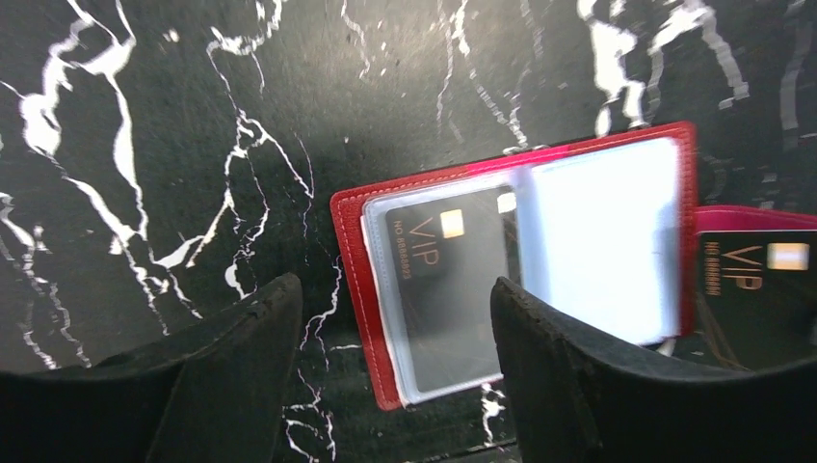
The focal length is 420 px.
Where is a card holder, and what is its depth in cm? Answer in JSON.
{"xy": [488, 207], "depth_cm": 17.0}
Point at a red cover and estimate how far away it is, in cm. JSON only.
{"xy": [347, 203], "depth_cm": 16.7}
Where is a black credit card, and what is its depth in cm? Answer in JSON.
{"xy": [452, 233], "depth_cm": 17.0}
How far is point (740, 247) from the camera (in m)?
0.16
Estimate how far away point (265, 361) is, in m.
0.11
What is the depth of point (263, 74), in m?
0.15
